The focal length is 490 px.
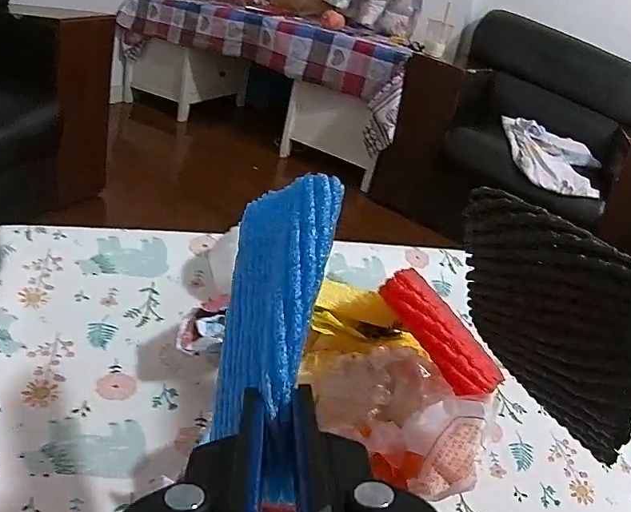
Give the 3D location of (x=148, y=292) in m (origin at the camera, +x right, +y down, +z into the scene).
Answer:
(-0.116, 0.025, 0.329)

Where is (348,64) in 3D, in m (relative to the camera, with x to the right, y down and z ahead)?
(0.117, -0.647, 1.577)

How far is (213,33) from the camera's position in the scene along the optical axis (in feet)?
5.780

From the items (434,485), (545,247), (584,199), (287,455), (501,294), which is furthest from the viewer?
(584,199)

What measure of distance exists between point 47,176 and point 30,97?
0.708 feet

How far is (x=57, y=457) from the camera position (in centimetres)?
20.8

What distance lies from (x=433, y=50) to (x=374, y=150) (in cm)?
39.2

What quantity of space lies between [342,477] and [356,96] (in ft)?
5.381

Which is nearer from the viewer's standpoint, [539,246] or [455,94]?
[539,246]

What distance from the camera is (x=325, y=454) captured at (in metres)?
0.090

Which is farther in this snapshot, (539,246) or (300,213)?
(539,246)

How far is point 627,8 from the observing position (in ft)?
5.076

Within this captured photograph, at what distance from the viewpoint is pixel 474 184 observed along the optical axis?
1.455 meters

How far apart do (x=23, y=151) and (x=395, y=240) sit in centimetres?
109.2

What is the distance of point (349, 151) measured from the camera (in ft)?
5.779

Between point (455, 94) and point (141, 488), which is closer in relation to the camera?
point (141, 488)

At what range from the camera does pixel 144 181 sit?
1523 mm

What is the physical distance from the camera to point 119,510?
0.642ft

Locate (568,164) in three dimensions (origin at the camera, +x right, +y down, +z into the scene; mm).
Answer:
(799, -292, 1395)

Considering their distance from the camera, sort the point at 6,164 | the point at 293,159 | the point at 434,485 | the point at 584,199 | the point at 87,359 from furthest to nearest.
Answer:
the point at 293,159, the point at 584,199, the point at 6,164, the point at 87,359, the point at 434,485

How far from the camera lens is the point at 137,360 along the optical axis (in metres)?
0.278

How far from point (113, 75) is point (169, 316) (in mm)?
2127

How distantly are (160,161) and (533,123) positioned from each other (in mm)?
1286
